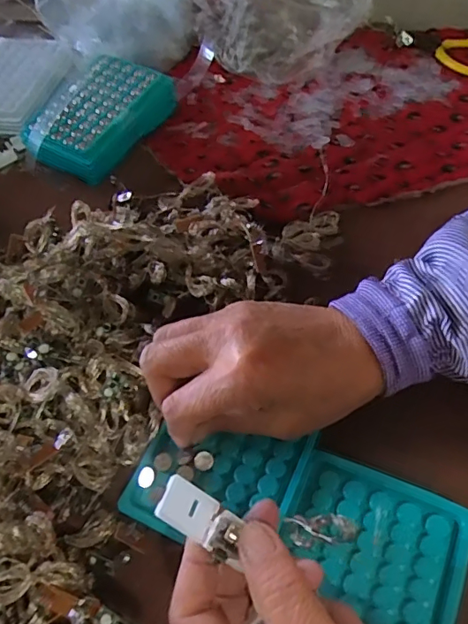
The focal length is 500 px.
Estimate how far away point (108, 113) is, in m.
0.48
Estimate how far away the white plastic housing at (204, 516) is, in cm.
22.4
